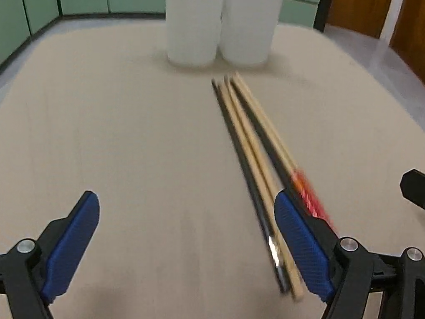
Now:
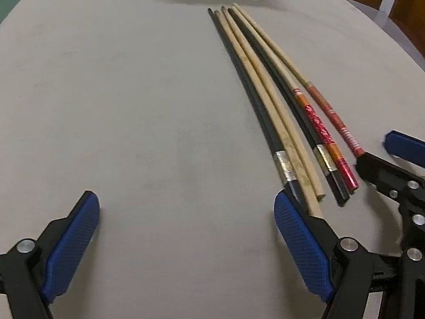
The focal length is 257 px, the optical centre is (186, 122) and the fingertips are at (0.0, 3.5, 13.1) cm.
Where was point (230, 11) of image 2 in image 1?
[232, 84]
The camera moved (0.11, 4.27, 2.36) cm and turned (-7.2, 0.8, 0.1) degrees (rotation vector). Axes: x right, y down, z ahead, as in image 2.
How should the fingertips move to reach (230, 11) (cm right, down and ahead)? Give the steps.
Match in image 1: (232, 84)
Lens distortion: too large to triangulate
Depth ≈ 27.4 cm
Right of the camera ≈ 5.1 cm
Down from the camera ≈ -12.9 cm
Offset = (right, down, depth) − fingertips = (5.1, -12.9, 27.4) − (0.0, 3.5, 13.1) = (5.1, -16.4, 14.3) cm
Is that point where the fingertips would close? no
